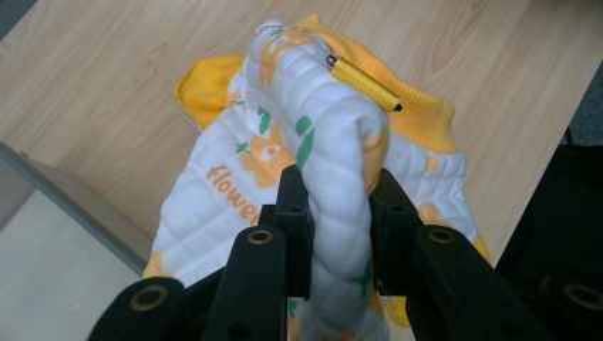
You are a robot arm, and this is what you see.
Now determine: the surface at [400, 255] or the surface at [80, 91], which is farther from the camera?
the surface at [80, 91]
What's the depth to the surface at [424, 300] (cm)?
6.9 centimeters
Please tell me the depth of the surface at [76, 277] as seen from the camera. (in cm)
30.1 centimeters
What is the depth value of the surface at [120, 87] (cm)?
34.6 centimeters
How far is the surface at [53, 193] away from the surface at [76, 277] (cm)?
12.1 centimeters
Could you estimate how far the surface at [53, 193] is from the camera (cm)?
22.8 centimeters
